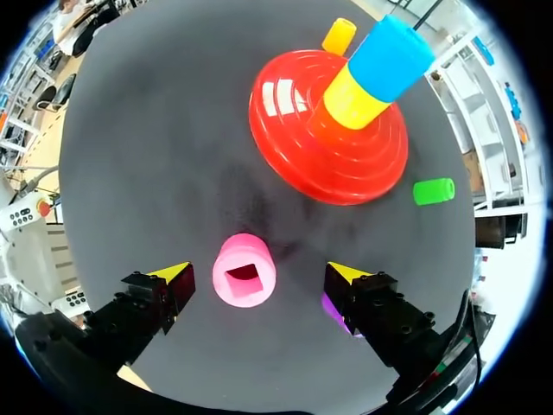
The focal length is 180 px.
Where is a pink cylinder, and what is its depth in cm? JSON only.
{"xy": [238, 259], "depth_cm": 8.7}
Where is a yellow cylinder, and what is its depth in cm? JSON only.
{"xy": [348, 103], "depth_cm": 11.0}
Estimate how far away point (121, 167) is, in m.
0.135
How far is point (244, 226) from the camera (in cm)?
14.4
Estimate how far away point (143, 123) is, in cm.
14.1
